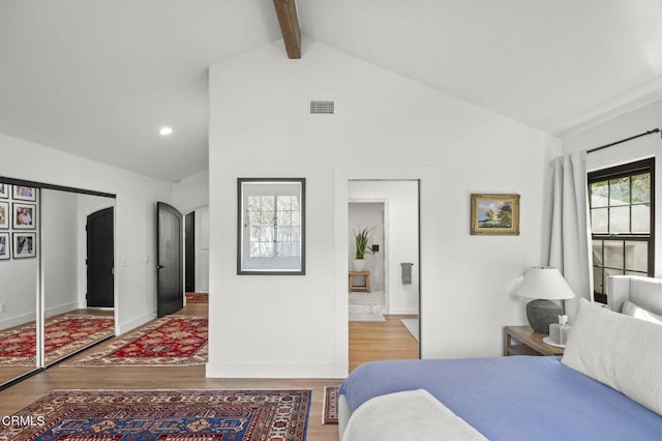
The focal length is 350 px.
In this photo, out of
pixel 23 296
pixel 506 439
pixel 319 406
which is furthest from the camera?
pixel 23 296

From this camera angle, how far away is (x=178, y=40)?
9.71 ft

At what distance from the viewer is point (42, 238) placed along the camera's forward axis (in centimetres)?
357

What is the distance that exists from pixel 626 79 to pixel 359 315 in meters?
4.43

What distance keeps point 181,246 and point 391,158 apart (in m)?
4.65

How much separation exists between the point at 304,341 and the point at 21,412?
2.31 metres

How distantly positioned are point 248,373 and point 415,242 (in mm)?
3495

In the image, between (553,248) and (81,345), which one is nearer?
(553,248)

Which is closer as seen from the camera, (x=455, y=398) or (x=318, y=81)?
(x=455, y=398)

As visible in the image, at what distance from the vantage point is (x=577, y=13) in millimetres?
2078

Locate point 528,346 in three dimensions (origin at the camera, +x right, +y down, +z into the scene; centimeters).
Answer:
(178, 114, 315)

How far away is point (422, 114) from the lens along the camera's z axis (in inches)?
138

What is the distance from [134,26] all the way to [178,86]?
0.93 metres

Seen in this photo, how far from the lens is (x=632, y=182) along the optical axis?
9.02 ft

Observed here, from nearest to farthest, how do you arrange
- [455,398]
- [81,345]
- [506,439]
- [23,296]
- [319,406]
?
1. [506,439]
2. [455,398]
3. [319,406]
4. [23,296]
5. [81,345]

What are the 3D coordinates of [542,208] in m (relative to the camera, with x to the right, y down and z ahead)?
(2.13, -0.12, 3.50)

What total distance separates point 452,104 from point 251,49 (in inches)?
81.6

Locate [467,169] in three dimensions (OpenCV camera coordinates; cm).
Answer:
(137, -51, 350)

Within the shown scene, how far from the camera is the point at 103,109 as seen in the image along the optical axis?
344 cm

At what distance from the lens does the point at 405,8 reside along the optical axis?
8.39 ft

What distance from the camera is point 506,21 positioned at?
2346 mm

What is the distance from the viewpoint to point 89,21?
2447mm

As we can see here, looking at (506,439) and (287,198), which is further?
(287,198)
